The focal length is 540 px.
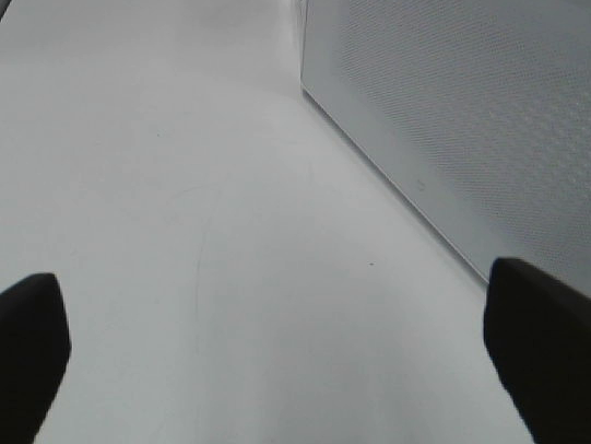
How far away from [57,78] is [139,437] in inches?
14.61

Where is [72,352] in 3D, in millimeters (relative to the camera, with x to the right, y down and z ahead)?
(-149, 87, 364)

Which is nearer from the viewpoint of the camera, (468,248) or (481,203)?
(481,203)

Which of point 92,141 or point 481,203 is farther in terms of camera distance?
point 92,141

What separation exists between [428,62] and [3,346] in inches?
13.10

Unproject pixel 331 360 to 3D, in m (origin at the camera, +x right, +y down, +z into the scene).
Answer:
(0.024, 0.093, 0.371)

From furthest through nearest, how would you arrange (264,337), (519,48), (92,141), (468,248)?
(92,141)
(468,248)
(264,337)
(519,48)

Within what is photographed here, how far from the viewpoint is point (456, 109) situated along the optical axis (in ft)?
1.19

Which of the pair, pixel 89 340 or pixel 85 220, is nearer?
pixel 89 340

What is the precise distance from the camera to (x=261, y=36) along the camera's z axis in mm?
594

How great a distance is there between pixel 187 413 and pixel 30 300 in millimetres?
262

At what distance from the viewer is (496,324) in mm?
122

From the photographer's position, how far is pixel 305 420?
34.6 cm

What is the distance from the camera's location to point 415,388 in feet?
1.19

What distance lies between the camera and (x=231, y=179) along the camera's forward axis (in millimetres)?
464

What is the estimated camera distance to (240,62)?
564mm

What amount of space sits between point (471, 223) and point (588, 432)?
316mm

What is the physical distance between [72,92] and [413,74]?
33.6 centimetres

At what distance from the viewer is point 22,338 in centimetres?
10.2

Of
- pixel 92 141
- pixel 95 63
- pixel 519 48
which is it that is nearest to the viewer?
pixel 519 48

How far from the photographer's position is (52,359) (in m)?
0.11

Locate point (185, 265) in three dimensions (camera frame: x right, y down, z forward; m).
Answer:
(-0.084, 0.033, 0.409)

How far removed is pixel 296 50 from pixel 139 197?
250 mm
